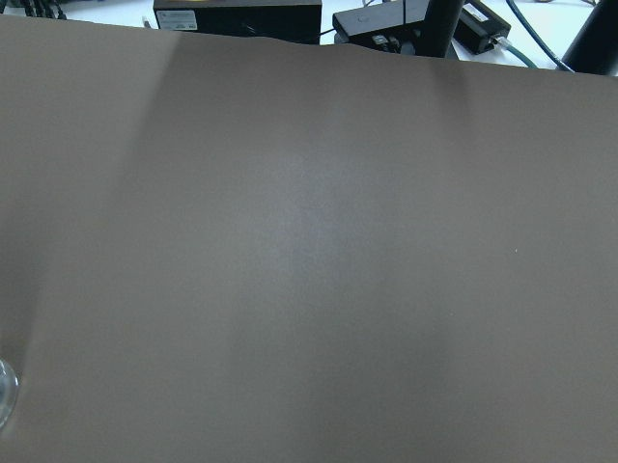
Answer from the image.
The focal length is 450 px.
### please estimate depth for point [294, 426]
31.5 centimetres

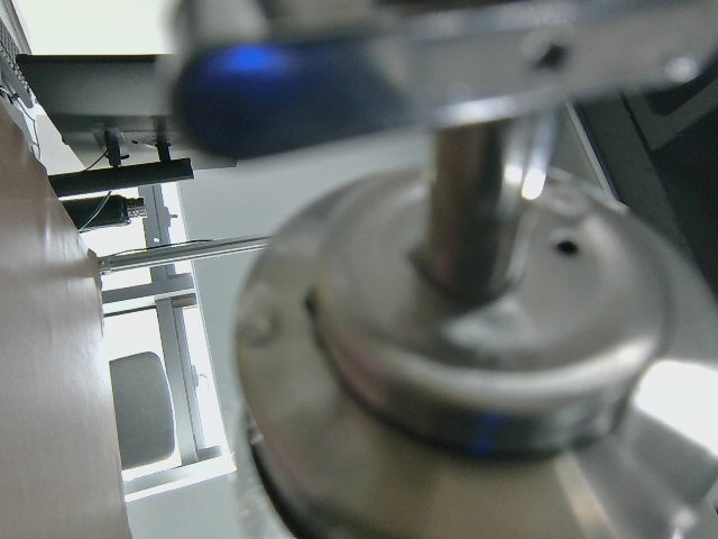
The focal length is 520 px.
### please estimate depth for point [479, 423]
10.5 centimetres

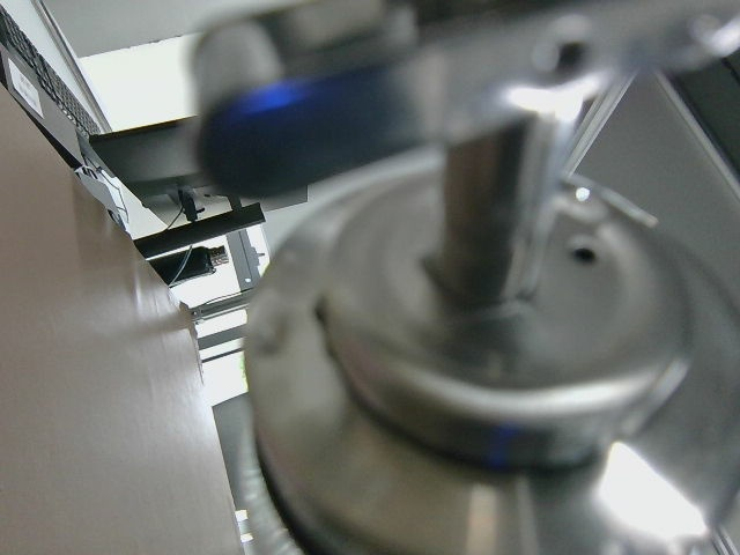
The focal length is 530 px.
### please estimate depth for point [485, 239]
11.9 centimetres

